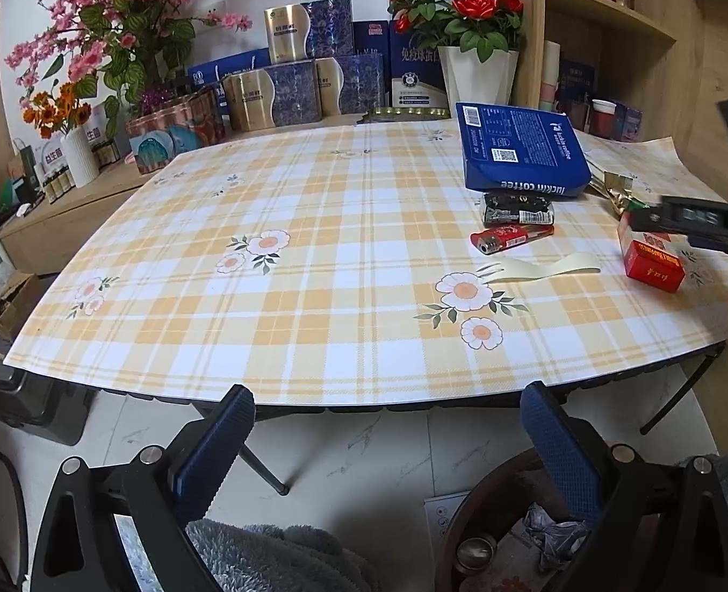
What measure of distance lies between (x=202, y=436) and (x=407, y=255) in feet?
0.681

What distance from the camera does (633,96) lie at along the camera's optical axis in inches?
22.52

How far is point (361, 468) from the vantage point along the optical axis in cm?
59.3

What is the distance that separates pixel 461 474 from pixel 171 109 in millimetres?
979

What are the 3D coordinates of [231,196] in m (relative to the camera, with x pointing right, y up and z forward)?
(-0.164, 0.121, 0.373)

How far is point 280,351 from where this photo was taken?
0.641ft

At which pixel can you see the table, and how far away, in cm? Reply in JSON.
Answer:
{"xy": [307, 309], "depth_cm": 22.0}

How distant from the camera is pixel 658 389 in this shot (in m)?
0.591

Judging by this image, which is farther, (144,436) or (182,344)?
(144,436)

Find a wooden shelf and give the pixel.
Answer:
(608, 30)

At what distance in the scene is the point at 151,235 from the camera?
327 millimetres

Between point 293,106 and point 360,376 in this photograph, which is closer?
point 360,376

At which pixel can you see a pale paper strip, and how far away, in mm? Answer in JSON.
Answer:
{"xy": [543, 269], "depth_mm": 231}

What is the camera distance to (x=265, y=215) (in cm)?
32.4

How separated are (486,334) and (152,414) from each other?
843mm

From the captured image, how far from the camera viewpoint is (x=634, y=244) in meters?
0.212

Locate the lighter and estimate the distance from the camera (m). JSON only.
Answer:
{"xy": [511, 240], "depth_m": 0.250}

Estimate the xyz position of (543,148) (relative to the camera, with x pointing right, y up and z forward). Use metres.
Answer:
(0.201, 0.168, 0.308)

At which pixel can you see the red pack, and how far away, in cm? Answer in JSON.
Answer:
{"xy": [651, 264], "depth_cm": 20.0}

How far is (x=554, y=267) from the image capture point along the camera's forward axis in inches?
9.17

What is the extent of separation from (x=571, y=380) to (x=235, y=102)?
92.0 centimetres

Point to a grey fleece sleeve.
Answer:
[280, 573]

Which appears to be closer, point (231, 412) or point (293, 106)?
point (231, 412)
